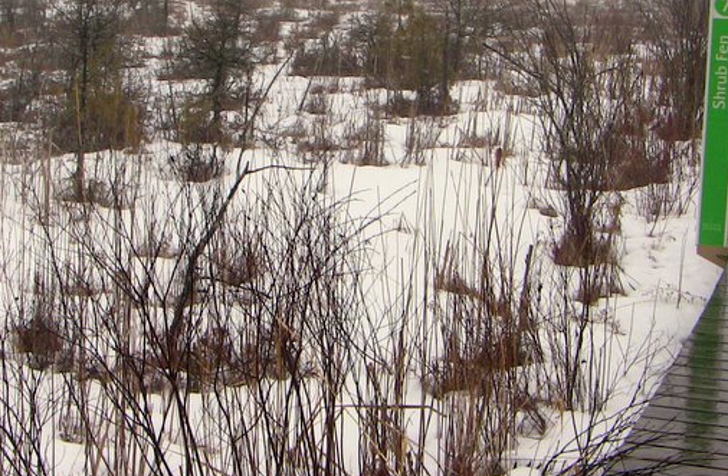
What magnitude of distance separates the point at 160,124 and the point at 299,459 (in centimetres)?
598

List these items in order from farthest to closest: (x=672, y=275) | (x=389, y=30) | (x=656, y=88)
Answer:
(x=389, y=30) > (x=656, y=88) > (x=672, y=275)

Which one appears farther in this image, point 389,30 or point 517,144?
point 389,30

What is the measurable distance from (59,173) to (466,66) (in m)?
6.24

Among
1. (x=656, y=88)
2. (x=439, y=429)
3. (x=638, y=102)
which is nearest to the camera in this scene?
(x=439, y=429)

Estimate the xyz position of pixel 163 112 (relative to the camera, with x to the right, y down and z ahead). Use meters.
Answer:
(-1.76, -1.10, 8.87)

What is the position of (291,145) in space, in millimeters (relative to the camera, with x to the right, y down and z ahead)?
(-589, -750, 8160)

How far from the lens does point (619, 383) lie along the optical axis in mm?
3474

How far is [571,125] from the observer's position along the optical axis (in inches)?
171

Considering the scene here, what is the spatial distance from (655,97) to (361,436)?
6.60 metres

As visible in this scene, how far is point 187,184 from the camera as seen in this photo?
329cm

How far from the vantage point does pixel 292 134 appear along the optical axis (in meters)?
8.09

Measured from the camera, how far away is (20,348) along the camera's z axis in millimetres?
3941

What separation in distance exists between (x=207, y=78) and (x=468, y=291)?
504 centimetres

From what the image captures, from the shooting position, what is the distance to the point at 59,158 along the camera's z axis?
276 inches

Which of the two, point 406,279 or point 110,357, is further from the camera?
point 406,279

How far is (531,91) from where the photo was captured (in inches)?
318

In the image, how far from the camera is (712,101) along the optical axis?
4.35 meters

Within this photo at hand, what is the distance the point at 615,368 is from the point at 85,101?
14.2 ft

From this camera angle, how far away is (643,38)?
914cm

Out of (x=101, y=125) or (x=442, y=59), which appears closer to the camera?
(x=101, y=125)

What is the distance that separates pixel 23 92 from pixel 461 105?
4053 mm

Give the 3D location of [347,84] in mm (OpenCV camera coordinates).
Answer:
(-180, -1688, 10942)
